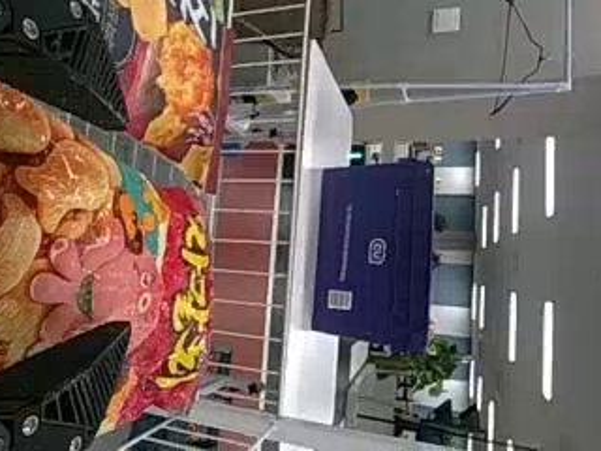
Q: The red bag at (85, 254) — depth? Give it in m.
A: 0.181
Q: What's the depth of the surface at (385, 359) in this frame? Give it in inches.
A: 326.9
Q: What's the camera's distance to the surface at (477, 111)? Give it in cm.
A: 220.7
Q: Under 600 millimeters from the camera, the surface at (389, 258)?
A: No.
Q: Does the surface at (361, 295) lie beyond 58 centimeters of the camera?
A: Yes.
